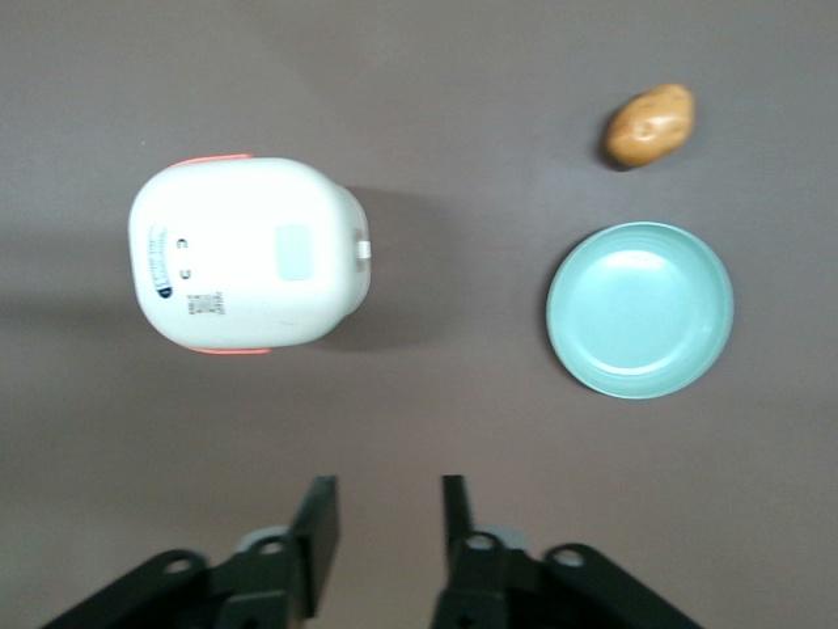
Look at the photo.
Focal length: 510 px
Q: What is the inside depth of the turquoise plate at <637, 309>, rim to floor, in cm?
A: about 1.4 cm
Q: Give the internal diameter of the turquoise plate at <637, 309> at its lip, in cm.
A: about 18.5 cm
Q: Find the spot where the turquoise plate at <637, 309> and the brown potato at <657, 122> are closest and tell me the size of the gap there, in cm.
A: about 6.0 cm
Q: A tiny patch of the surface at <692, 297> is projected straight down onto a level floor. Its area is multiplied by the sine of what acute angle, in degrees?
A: about 77 deg
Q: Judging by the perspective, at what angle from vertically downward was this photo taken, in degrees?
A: about 9 deg
